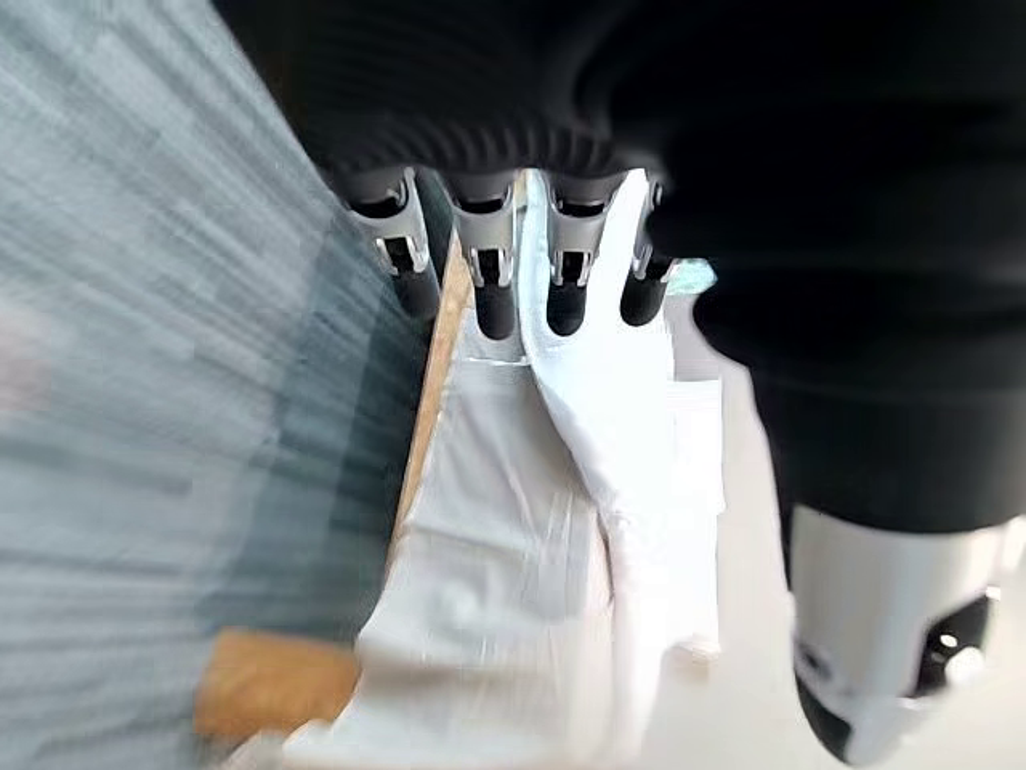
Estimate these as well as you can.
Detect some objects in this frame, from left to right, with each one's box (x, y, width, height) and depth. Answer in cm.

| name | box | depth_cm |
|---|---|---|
| grey fabric curtain | [0, 0, 428, 770] | 66.8 |
| brown wooden block | [194, 629, 165, 111] | 63.8 |

